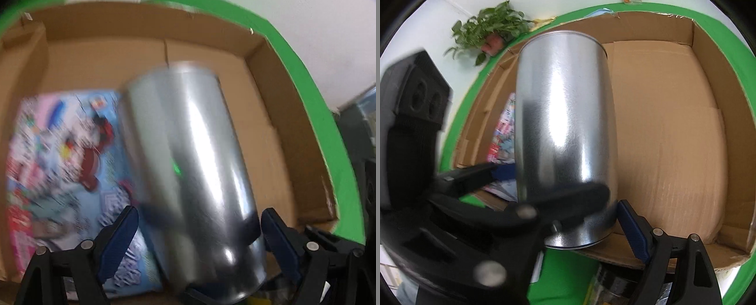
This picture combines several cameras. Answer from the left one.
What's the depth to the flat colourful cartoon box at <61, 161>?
5.0in, roughly.

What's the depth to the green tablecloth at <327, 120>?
17.8in, roughly.

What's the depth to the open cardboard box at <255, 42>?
11.5in, roughly.

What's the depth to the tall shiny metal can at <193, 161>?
4.2in, roughly.

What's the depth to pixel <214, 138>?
4.4in, roughly.

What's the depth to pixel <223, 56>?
12.4in, roughly.

